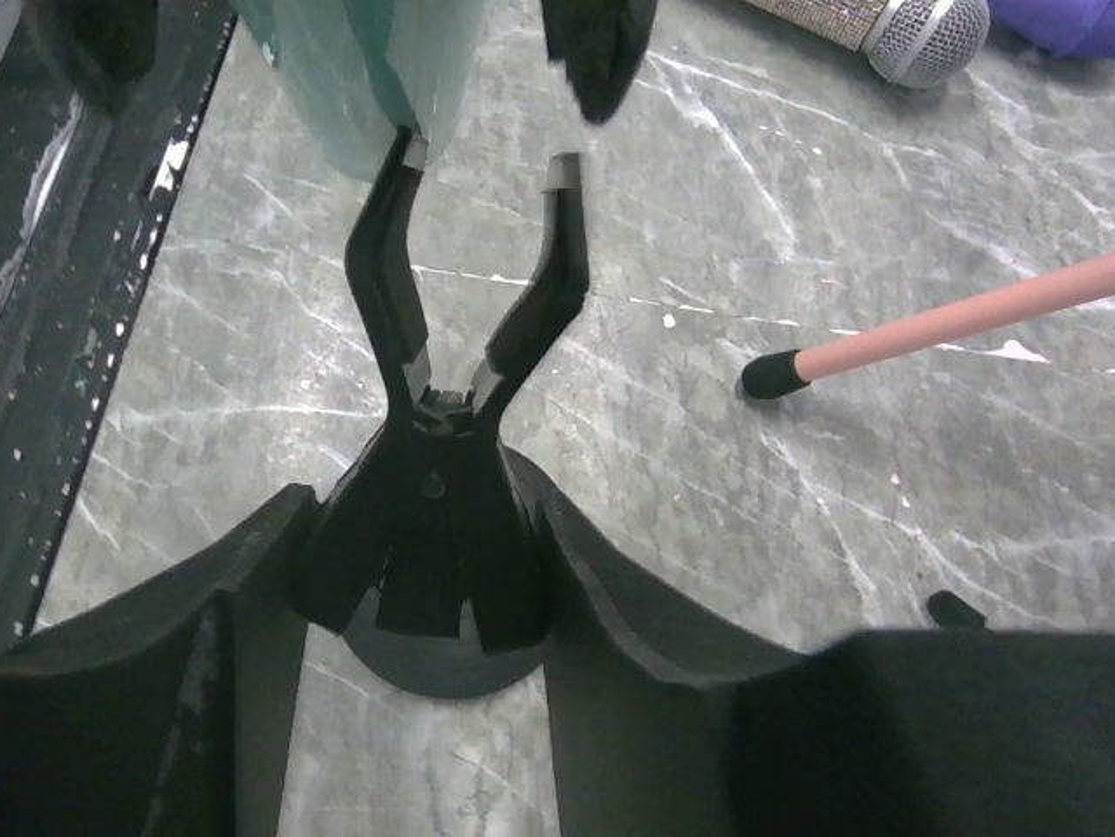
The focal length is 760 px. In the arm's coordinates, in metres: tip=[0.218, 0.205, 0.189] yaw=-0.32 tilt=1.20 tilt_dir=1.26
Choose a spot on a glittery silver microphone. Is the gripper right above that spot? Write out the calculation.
Glittery silver microphone: pixel (919, 39)
Where the gripper would land: (423, 510)
Gap right in the image ≈ 0.228 m
Gap up in the image ≈ 0.259 m
Image right, in the arm's axes = (cos(yaw), sin(yaw)) = (cos(-0.32), sin(-0.32)) = (0.949, -0.315)
Image up, in the arm's axes = (-sin(yaw), cos(yaw)) = (0.315, 0.949)
Move = gap right * image right + gap up * image up = 0.228 * (0.949, -0.315) + 0.259 * (0.315, 0.949) = (0.298, 0.174) m
Goal = tip + move = (0.218, 0.205) + (0.298, 0.174) = (0.516, 0.379) m
Length of the move = sqrt(0.298^2 + 0.174^2) = 0.345 m
Lined up (within 0.02 m)? 0.345 >= 0.02, so no
